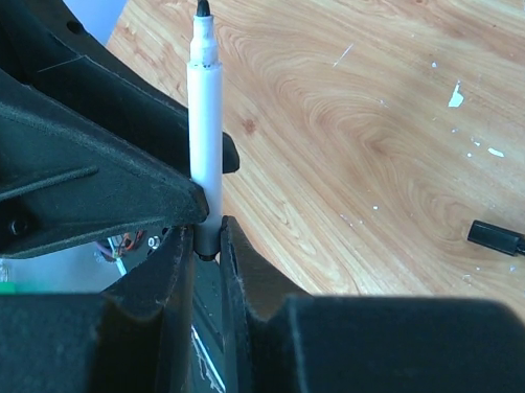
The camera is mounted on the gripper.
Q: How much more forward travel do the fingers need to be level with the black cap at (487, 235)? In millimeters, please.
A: Estimated 34 millimeters.
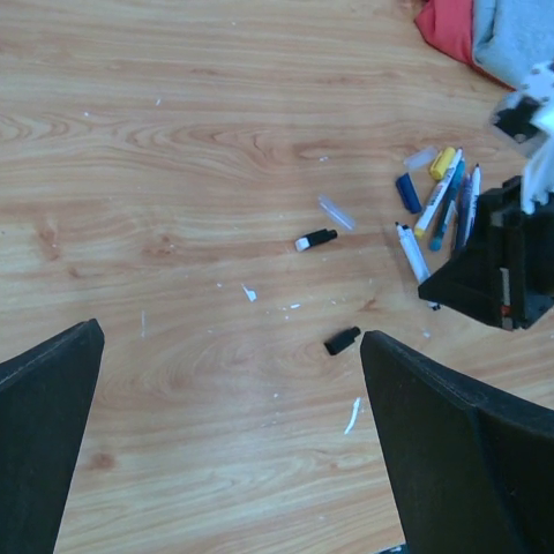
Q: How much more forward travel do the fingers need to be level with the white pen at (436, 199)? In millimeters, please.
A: Estimated 280 millimeters.
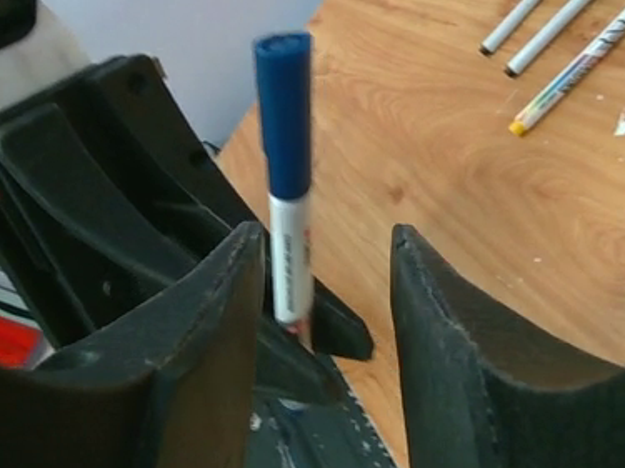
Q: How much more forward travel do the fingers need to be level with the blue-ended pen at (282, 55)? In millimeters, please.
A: Estimated 15 millimeters.
